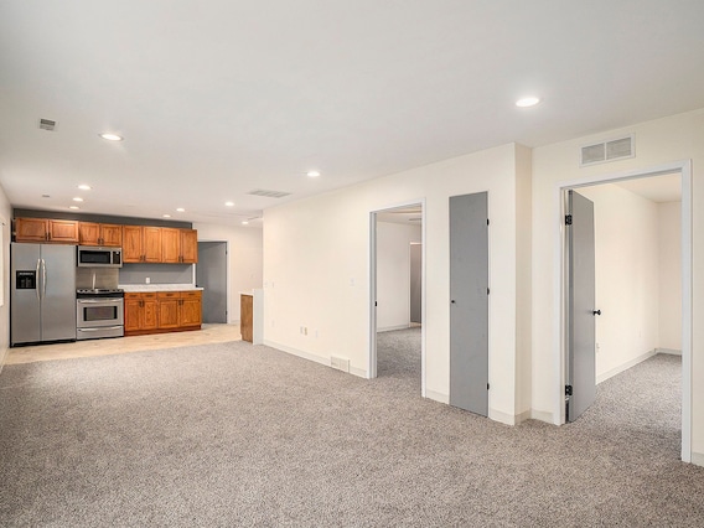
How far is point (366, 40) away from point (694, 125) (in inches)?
98.9

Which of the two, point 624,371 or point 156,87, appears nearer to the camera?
point 156,87

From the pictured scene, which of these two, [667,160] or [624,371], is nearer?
[667,160]

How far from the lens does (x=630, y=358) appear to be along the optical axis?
5.87m

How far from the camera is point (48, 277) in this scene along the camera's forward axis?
23.8ft

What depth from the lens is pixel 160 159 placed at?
4.22 meters

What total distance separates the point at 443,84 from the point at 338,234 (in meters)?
3.36

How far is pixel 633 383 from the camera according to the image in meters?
5.06

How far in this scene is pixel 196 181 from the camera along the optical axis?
5.29m

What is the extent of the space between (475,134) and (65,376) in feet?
18.0

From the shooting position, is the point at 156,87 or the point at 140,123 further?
the point at 140,123

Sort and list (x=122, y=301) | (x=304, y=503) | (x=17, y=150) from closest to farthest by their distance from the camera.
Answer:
(x=304, y=503), (x=17, y=150), (x=122, y=301)

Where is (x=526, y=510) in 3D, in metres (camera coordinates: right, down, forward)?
(0.98, 1.39, 2.39)

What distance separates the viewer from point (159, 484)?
259cm

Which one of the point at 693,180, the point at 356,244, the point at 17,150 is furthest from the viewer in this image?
the point at 356,244

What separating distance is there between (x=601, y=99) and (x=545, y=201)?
114 centimetres

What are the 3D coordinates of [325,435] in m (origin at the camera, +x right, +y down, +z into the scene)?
(-0.22, 1.40, 3.39)

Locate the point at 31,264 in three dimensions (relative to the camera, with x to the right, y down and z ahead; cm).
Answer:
(-563, 1, 713)

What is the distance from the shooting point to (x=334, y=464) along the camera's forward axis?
290cm

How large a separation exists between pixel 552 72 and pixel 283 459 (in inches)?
119

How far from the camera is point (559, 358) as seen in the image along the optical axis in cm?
371

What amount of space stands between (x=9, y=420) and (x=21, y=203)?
16.5ft

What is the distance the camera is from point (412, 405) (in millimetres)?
4165
